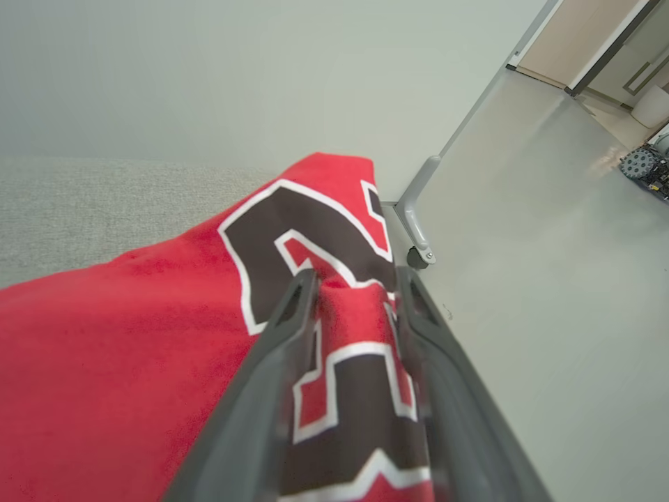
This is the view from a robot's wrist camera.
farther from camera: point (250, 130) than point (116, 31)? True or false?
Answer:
true
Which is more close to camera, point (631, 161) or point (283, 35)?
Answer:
point (283, 35)
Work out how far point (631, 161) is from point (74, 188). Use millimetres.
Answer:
3086 mm
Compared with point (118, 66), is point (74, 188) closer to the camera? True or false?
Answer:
true
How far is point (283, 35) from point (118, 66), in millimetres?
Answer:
237 mm
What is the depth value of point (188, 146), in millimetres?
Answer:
598 mm
